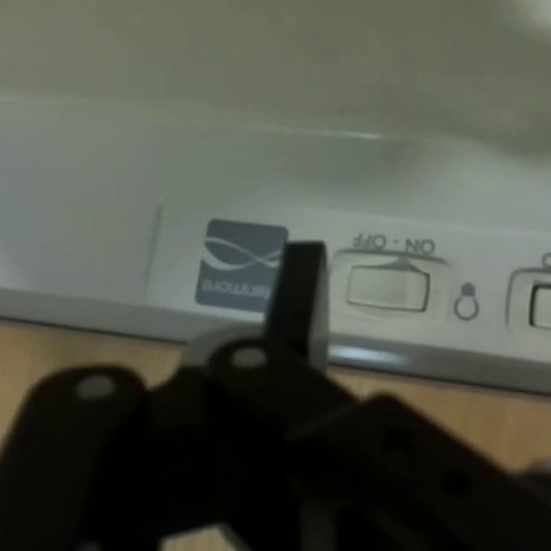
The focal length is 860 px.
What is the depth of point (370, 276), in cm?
21.9
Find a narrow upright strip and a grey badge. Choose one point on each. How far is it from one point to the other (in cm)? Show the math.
Narrow upright strip: pixel (493, 199), depth ≈ 21.7 cm
Grey badge: pixel (233, 266), depth ≈ 22.7 cm
Difference in the image plane ≈ 7.0 cm
Depth difference = 22.7 - 21.7 = 1.0 cm
Distance = √(difference in the image plane² + depth difference²) = √(7.0² + 1.0²) = 7.1 cm
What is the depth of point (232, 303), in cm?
22.5
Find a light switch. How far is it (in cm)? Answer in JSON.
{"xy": [389, 286], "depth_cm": 21.8}
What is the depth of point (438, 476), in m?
0.086
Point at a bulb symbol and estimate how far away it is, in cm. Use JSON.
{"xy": [465, 301], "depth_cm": 21.4}
